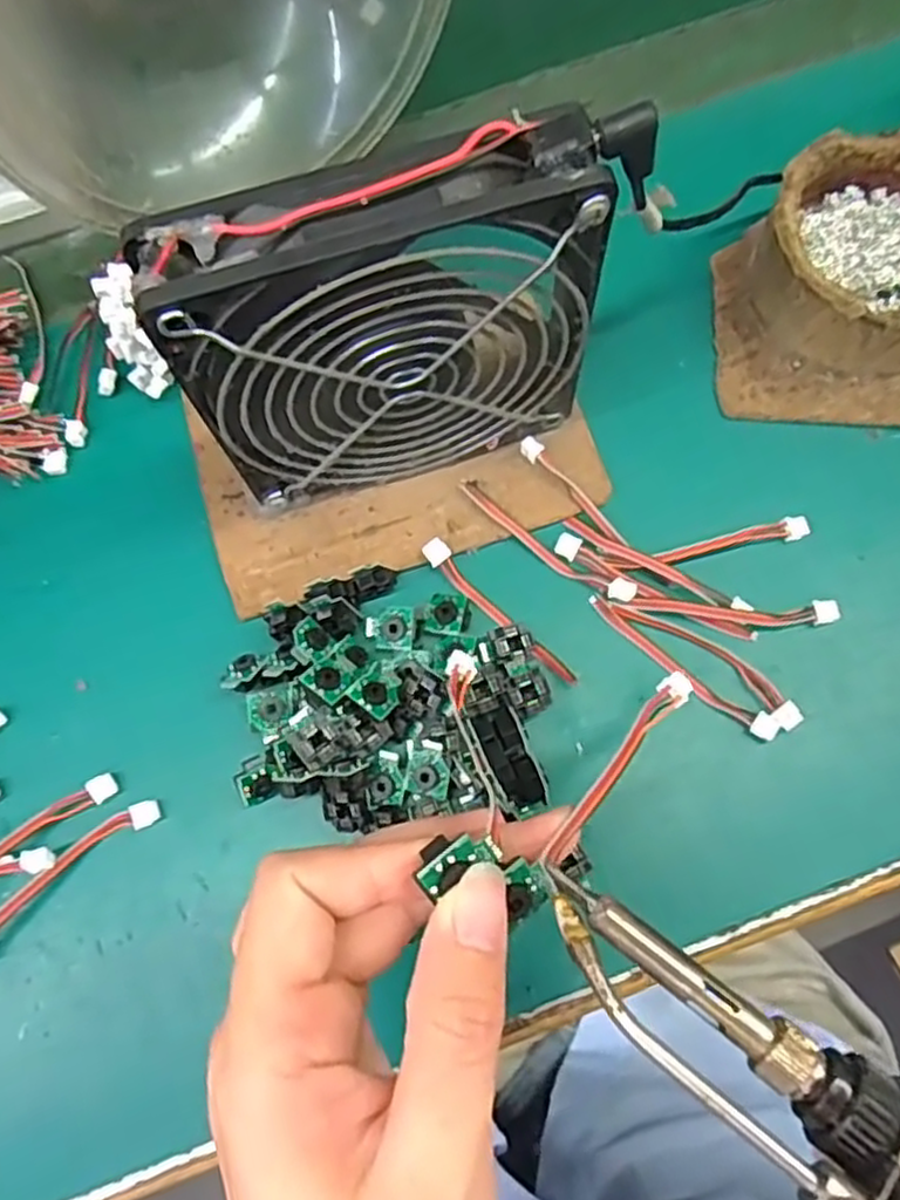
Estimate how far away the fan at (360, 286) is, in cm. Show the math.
Endpoints: (134, 310), (654, 164)
True size ≈ 16.4 cm
Size in pixels = √((654 − 134)² + (310 − 164)²) = 540 px
Focal length ≈ 810 px
Depth = focal length × true size / size in pixels = 810 × 16.4 / 540 = 24.6 cm
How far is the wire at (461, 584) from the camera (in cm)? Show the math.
Endpoints: (427, 541), (567, 684)
True size ≈ 7.0 cm
Size in pixels = √((567 − 427)² + (684 − 541)²) = 200 px
Depth = focal length × true size / size in pixels = 810 × 7.0 / 200 = 28.4 cm
